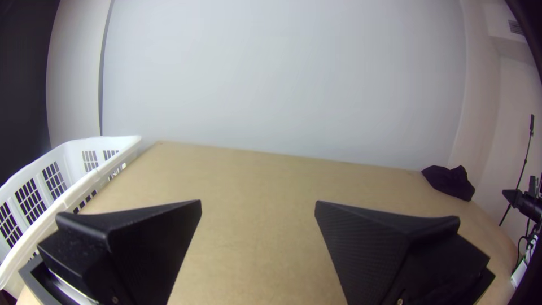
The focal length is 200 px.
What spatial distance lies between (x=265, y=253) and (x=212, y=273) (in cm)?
7.5

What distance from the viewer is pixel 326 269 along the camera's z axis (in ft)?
0.694

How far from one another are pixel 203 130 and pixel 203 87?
154 millimetres

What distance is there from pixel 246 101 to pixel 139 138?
1.179 feet

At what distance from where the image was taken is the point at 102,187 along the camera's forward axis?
286 mm

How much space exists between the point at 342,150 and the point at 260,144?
31.9 cm

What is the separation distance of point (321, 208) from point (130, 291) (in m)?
0.099

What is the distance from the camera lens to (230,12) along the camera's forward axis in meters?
0.519

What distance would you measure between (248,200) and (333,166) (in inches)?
12.24

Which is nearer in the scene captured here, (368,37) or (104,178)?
(104,178)

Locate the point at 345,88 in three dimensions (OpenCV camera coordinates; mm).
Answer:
(314, -240, 612)

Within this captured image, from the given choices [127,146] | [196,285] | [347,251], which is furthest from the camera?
[127,146]

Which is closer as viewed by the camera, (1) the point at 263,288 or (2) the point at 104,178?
(1) the point at 263,288

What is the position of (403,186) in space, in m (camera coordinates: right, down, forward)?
(0.449, 0.092, 0.472)

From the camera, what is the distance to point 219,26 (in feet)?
1.767

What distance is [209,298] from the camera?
0.159 m

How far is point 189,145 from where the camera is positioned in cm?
54.0

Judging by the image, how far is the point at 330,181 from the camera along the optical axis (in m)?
0.451

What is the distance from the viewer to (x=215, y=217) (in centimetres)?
28.5

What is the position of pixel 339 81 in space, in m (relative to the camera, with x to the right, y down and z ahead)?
(0.288, -0.263, 0.603)

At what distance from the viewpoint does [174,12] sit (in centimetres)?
50.8

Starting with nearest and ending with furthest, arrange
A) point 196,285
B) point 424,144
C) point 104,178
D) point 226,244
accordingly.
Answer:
point 196,285
point 226,244
point 104,178
point 424,144

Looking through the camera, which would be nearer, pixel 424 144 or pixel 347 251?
pixel 347 251
